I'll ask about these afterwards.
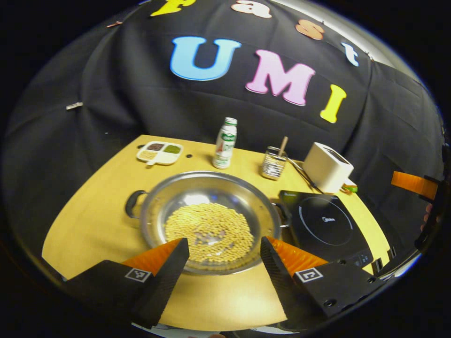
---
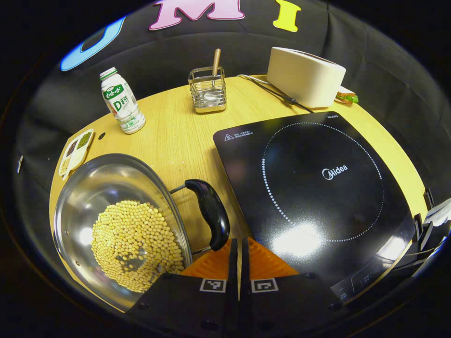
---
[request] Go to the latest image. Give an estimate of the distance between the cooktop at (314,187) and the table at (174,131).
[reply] About 27.9 centimeters
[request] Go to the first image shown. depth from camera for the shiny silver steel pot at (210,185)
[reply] About 38.6 centimeters
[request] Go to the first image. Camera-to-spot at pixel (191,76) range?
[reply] About 57.7 centimeters
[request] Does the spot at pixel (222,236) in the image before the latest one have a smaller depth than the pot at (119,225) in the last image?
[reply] No
